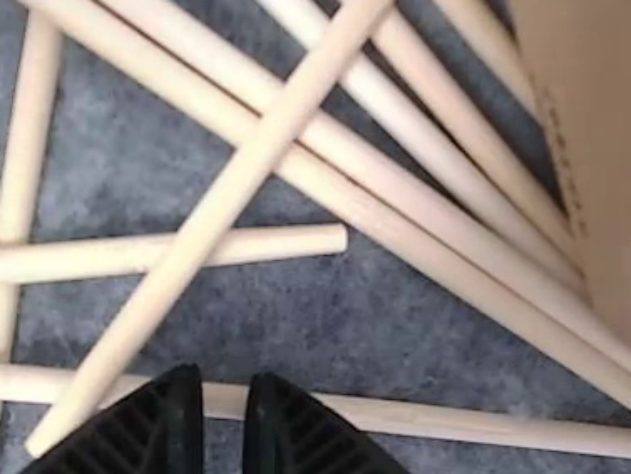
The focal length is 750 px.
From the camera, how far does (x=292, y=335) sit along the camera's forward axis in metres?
0.13

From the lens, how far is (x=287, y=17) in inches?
4.56

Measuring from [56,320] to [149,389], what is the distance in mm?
23

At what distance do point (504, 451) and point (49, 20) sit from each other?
0.11m

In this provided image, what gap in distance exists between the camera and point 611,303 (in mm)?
109

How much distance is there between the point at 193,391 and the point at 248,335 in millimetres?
17

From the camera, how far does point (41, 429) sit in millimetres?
115

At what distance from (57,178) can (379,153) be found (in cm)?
5.1

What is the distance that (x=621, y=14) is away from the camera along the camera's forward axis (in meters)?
0.08

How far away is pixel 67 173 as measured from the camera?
118mm

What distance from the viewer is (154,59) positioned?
111 mm

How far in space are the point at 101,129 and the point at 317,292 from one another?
4.4cm

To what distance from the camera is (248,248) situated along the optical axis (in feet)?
0.40

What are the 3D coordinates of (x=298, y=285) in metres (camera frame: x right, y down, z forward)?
(-0.003, 0.008, 0.128)

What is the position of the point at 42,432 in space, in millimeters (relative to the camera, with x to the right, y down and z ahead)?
(-43, 31, 114)

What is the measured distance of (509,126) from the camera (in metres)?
0.13

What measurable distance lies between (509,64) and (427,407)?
60mm

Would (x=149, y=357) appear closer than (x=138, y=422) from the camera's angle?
No

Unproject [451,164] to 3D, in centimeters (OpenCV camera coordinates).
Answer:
(2.2, -1.1, 12.4)

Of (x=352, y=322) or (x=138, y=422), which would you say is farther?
(x=352, y=322)
